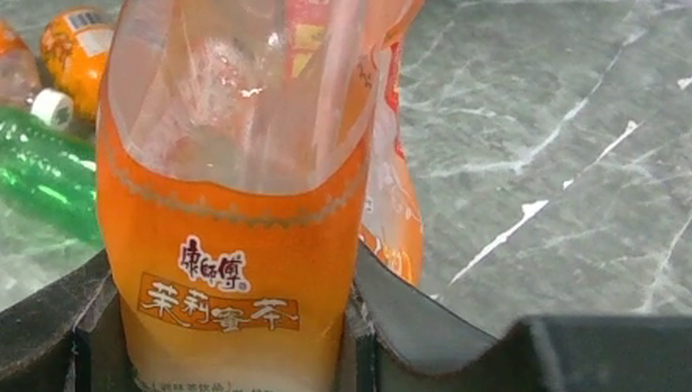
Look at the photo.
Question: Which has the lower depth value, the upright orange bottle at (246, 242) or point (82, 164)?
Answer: The upright orange bottle at (246, 242).

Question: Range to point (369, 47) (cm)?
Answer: 9.1 cm.

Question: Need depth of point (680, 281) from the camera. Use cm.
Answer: 47.1 cm.

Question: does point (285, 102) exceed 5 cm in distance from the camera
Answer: Yep.

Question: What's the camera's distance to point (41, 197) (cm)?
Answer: 43.0 cm.

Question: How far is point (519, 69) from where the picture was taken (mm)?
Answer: 574 mm.

